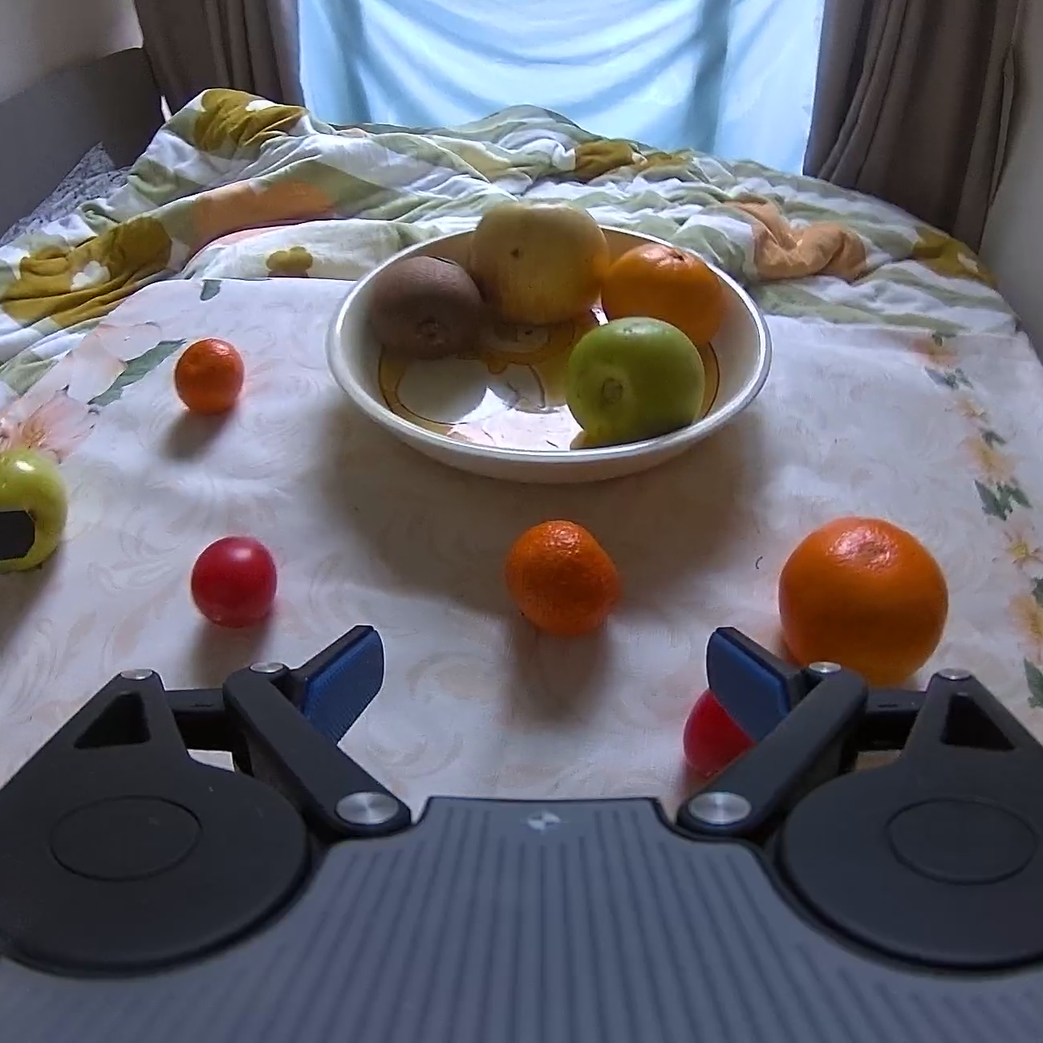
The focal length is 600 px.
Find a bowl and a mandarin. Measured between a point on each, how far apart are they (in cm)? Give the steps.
Bowl: at (754, 354), depth ≈ 24.3 cm
Mandarin: at (562, 578), depth ≈ 17.4 cm
Gap across the image ≈ 12.1 cm
Depth gap = 24.3 - 17.4 = 6.9 cm
Distance = sqrt(gap across the image^2 + depth gap^2) = sqrt(12.1^2 + 6.9^2) = 13.9 cm
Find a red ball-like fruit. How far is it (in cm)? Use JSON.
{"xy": [234, 580], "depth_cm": 17.7}
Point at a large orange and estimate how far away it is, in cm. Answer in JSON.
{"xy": [862, 598], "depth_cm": 15.5}
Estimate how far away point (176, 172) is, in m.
0.847
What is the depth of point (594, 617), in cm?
17.9
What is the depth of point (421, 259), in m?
0.270
